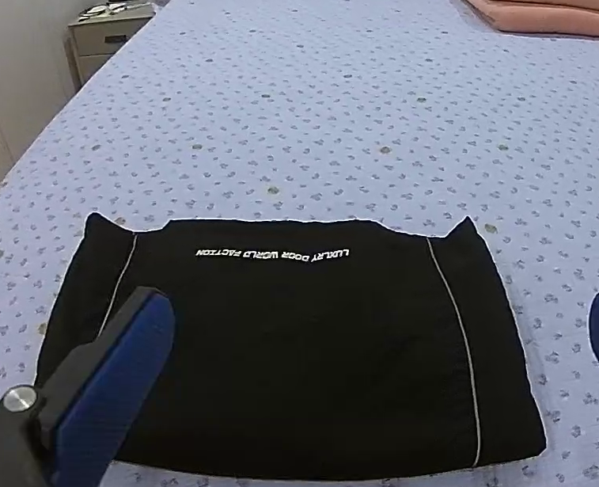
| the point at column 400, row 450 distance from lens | 39.8 centimeters |
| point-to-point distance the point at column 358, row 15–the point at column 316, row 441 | 125.3 centimeters |
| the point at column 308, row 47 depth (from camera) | 114.0 centimeters |
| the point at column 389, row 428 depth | 41.2 centimeters |
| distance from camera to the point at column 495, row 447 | 38.4 centimeters |
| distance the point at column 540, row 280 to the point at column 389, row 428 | 28.4 centimeters |
